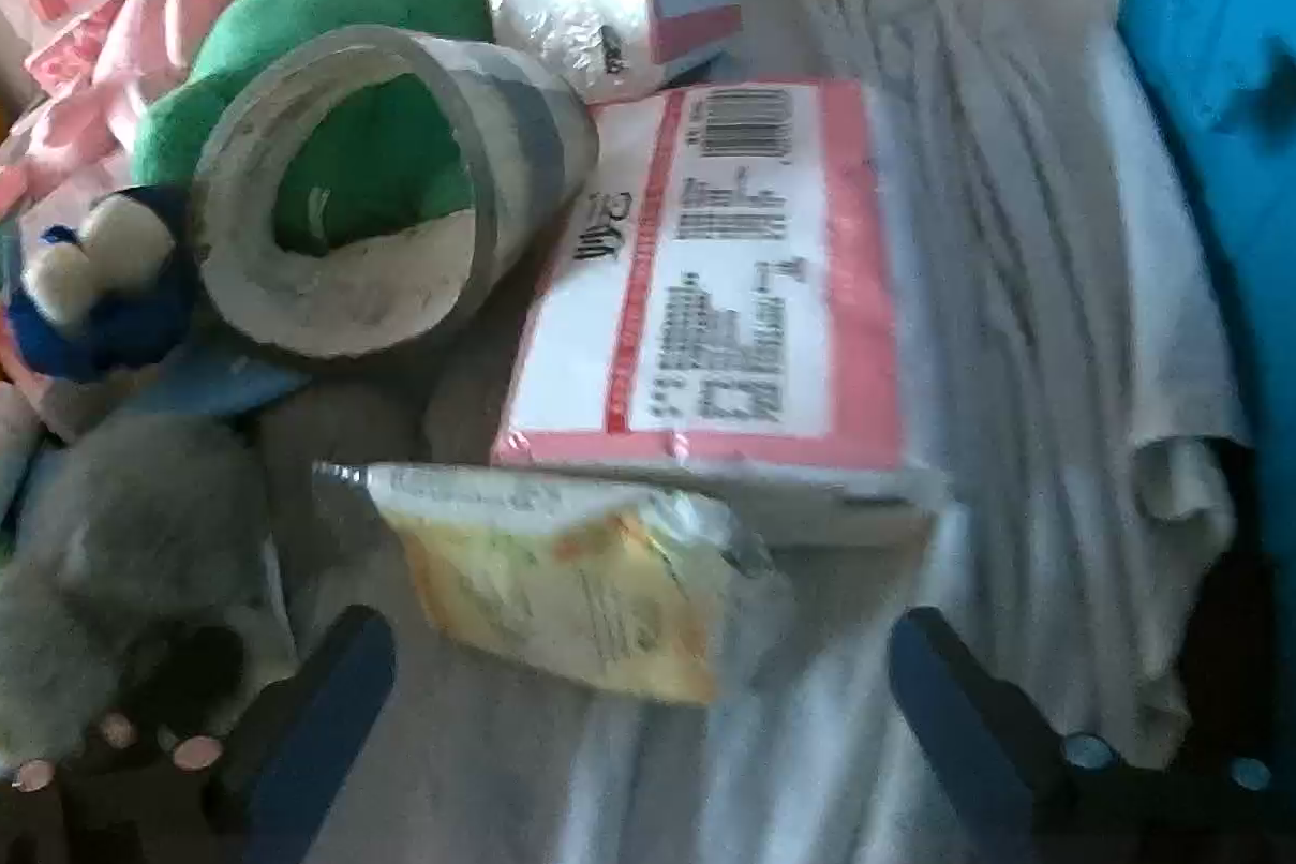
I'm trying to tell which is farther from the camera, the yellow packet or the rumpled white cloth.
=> The rumpled white cloth.
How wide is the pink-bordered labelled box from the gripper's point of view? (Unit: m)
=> Around 0.071 m.
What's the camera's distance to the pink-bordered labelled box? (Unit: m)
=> Around 0.128 m.
